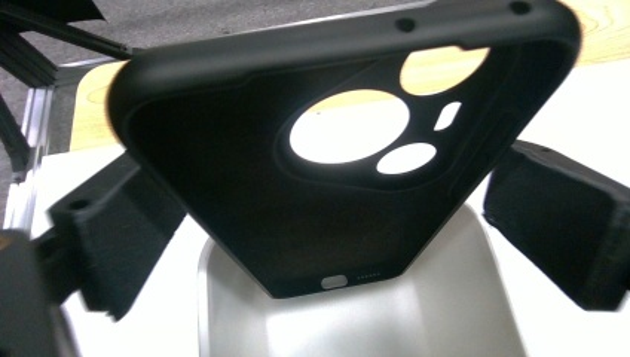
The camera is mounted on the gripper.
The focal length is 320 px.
**How far is the black phone case at (327,149) beyond pixel (351,252) as seen from the camera?**
3.5 inches.

**Depth reading at pixel (453,247)?**
5.0 inches.

**Is the camera closer to pixel (560,176) than to pixel (28,162)? (yes/no)**
Yes.

**Guess how far pixel (425,177) is from the lens.**
3.7 inches.

